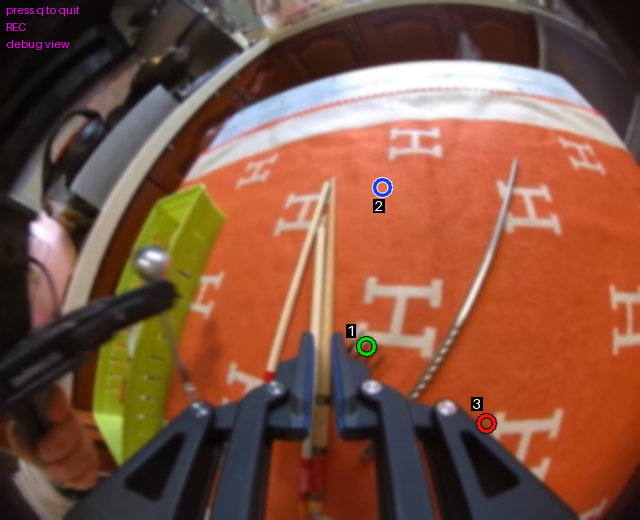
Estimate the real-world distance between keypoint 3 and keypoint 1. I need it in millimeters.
82
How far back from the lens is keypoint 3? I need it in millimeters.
85
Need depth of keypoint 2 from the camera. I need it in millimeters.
171
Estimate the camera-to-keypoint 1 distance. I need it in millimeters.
131
